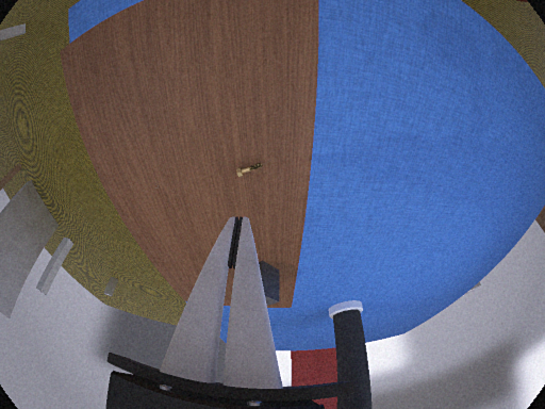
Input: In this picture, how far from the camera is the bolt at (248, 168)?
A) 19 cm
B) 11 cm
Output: A
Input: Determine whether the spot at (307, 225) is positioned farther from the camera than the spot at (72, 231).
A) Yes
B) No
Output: B
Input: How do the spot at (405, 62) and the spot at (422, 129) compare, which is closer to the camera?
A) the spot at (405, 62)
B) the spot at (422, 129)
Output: A
